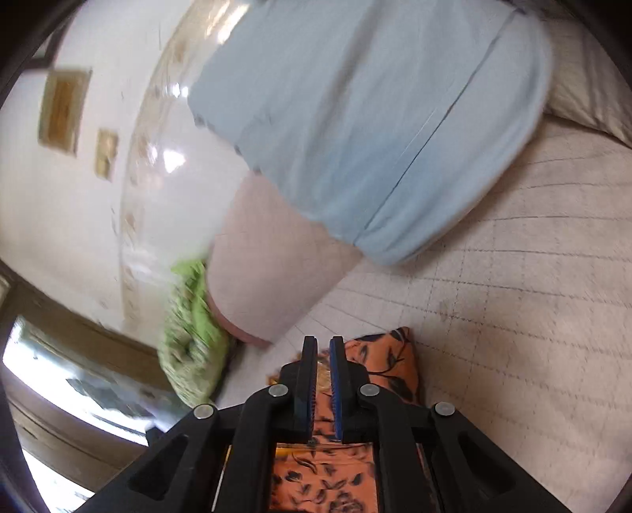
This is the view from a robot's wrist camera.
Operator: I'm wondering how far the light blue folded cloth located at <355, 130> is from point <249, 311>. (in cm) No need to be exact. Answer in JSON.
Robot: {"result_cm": 43}
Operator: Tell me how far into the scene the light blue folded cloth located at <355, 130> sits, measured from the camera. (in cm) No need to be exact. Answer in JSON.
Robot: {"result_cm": 17}
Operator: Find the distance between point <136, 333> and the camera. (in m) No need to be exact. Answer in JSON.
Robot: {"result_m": 1.09}
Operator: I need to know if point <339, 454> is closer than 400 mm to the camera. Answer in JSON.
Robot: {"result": true}
